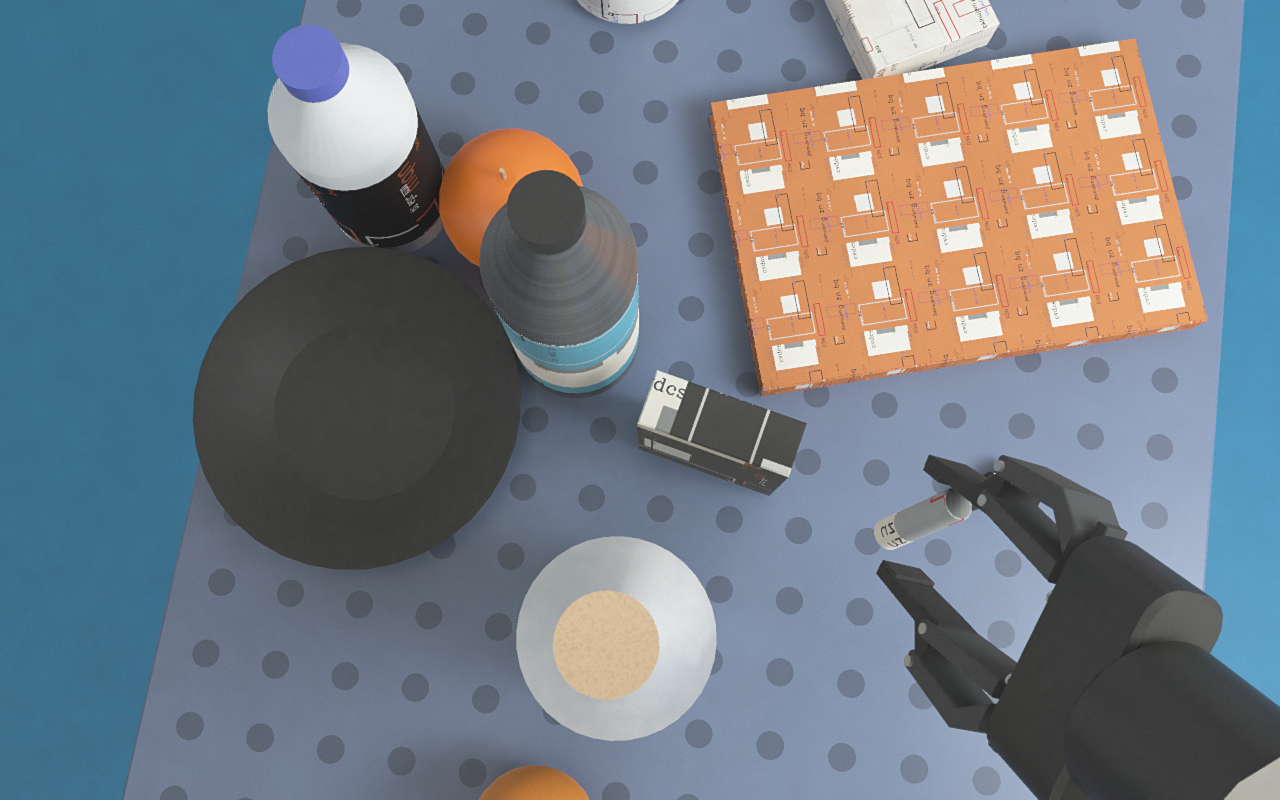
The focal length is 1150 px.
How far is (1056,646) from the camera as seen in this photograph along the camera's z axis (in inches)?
15.28

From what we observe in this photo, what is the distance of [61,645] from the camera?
1.29 m

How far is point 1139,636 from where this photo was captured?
359 millimetres

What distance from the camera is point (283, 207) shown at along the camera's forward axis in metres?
0.67

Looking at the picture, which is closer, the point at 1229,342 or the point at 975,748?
the point at 975,748

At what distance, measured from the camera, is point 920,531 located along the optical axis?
496 millimetres

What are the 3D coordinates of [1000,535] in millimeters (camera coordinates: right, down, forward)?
(196, 74, 628)

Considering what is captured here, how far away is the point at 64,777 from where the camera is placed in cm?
126.0

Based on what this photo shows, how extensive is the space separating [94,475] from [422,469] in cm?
85.5

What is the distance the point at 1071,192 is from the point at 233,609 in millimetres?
515

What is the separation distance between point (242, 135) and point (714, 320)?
3.119ft

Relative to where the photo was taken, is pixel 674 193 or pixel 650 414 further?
pixel 674 193

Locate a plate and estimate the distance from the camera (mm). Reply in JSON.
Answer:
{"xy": [356, 408], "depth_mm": 639}

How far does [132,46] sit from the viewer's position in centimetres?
141.8

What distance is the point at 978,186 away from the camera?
646 millimetres

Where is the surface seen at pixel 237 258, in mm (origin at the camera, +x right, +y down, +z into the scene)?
(-477, -168, 1367)

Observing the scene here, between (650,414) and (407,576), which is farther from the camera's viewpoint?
(407,576)

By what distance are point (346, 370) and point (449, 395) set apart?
60 mm
